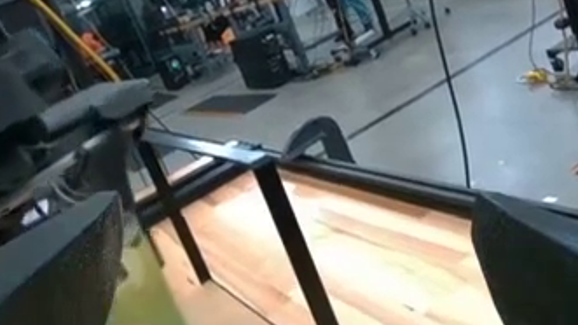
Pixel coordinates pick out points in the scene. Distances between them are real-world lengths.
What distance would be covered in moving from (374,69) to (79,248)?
4.629m

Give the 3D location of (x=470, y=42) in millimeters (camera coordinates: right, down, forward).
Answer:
(1352, -900, 4257)

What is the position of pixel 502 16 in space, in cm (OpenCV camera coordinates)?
(170.9, -117.9, 457.3)

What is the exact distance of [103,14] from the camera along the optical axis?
5054mm

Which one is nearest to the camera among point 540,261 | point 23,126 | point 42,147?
point 540,261

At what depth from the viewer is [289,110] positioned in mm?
4353

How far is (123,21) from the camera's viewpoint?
509.8 cm

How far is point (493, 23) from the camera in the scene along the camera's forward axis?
446.8cm

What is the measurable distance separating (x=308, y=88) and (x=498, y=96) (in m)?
1.844

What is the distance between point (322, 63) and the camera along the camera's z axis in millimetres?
4959

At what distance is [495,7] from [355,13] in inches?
46.77

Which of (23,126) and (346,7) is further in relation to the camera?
(346,7)

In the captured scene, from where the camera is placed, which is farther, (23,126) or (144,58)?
(144,58)

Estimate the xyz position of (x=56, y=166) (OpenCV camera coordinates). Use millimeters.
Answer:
(-127, 2, 303)

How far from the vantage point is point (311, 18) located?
16.649 feet

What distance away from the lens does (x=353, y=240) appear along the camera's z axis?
55.9cm

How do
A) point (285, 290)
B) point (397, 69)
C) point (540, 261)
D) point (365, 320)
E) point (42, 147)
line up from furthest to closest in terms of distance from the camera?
point (397, 69), point (285, 290), point (365, 320), point (42, 147), point (540, 261)

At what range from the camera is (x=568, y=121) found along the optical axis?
2.687 meters

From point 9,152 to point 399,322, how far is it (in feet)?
0.945

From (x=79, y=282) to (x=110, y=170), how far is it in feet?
0.816

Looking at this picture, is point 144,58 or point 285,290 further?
point 144,58

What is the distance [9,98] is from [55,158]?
5.2cm

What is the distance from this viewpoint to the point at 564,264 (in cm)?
8.5
